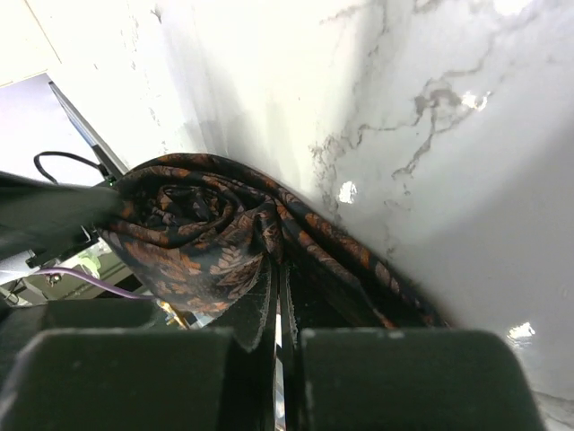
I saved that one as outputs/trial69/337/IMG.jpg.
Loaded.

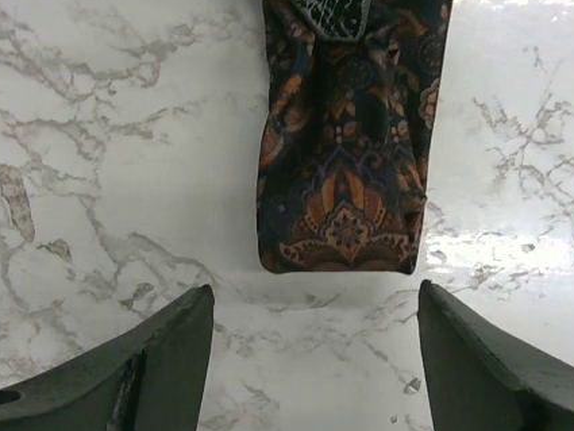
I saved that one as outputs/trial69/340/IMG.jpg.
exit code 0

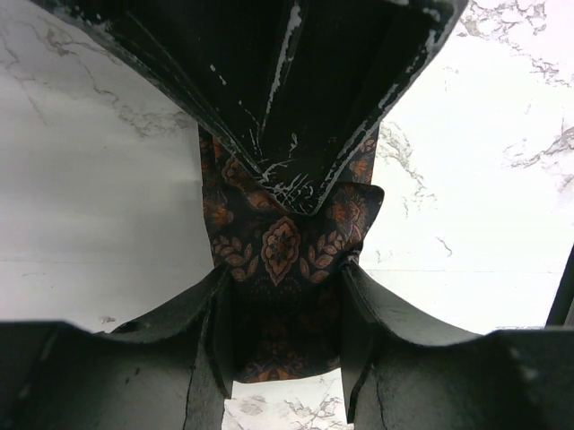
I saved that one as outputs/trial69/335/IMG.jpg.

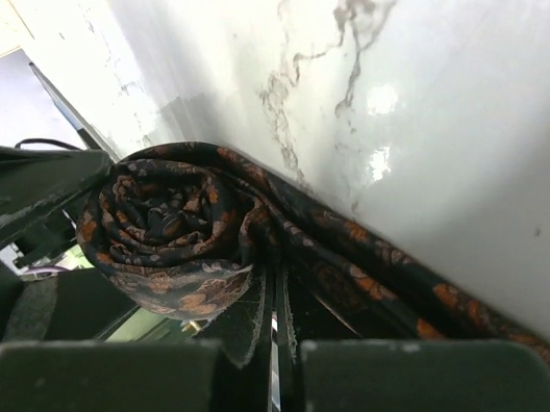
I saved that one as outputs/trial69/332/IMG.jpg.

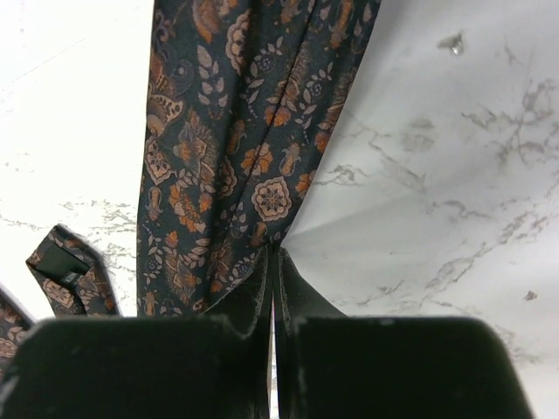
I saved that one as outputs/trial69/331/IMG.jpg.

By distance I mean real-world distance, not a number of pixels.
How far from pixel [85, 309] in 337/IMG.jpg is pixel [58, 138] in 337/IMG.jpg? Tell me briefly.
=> I'd say 0.673 m.
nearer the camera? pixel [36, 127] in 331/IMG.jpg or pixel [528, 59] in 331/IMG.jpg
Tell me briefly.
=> It looks like pixel [528, 59] in 331/IMG.jpg is nearer.
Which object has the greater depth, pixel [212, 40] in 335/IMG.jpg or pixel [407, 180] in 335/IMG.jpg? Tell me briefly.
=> Pixel [407, 180] in 335/IMG.jpg is the more distant one.
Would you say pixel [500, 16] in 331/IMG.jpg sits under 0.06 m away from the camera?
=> No
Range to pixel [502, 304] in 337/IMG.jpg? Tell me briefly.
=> It's 0.073 m away.
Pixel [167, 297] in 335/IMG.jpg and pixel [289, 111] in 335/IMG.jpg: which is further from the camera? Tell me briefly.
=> Looks like pixel [167, 297] in 335/IMG.jpg.
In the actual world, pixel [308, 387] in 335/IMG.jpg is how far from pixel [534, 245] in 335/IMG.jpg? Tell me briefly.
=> Around 0.143 m, point to point.
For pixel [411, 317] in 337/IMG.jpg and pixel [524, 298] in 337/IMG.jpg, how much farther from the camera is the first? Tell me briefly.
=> 0.025 m more distance.
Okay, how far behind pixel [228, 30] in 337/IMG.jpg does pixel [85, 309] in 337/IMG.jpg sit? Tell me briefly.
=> Estimated 0.083 m.
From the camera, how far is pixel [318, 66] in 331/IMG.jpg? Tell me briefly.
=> 0.112 m from the camera.
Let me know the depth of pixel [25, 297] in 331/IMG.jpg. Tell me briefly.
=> About 0.177 m from the camera.
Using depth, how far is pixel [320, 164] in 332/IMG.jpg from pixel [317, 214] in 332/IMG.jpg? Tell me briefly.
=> Best guess: 0.016 m.
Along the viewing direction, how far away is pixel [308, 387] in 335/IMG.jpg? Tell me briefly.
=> Its depth is about 0.186 m.
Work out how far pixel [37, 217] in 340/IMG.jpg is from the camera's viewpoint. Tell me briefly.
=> It's roughly 0.181 m from the lens.
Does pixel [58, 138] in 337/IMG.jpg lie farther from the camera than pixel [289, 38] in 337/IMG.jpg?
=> Yes
